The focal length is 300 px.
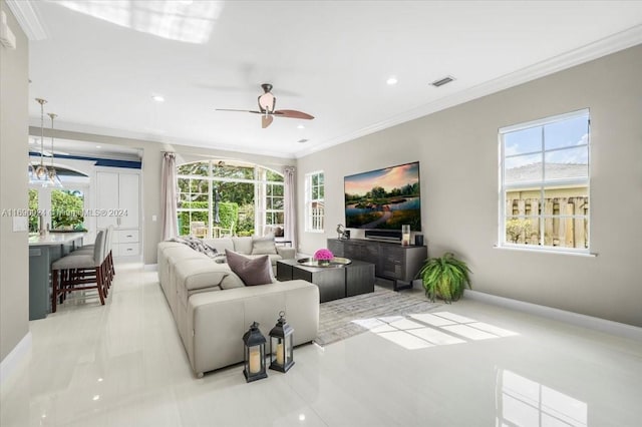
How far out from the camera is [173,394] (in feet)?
6.32

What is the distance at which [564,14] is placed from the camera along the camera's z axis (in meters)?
2.50

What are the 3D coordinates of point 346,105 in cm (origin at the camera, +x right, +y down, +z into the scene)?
(39, -166, 457)

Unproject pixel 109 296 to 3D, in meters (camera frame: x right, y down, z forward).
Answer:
(-3.01, 1.18, 4.22)

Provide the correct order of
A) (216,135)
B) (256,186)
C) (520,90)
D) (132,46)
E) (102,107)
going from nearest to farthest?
(132,46)
(520,90)
(102,107)
(216,135)
(256,186)

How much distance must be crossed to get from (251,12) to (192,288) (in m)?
2.30

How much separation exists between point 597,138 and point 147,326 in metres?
5.01

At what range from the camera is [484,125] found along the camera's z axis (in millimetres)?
3924

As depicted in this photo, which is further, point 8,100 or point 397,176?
point 397,176

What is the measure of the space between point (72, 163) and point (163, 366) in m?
7.10

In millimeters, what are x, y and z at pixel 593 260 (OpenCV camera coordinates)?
(2760, 473, 3000)

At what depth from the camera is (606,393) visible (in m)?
1.92

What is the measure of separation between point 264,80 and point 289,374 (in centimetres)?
325

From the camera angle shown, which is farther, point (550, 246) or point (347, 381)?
point (550, 246)

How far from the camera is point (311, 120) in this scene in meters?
5.32

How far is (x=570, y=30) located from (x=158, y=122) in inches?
232

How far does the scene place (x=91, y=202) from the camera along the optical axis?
724 centimetres

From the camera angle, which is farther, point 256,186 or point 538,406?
point 256,186

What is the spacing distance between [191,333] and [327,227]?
4.88 m

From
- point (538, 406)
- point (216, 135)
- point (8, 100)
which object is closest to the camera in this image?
point (538, 406)

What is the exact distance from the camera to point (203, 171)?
7227 millimetres

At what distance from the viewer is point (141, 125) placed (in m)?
5.60

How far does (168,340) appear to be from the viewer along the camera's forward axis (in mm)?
2766
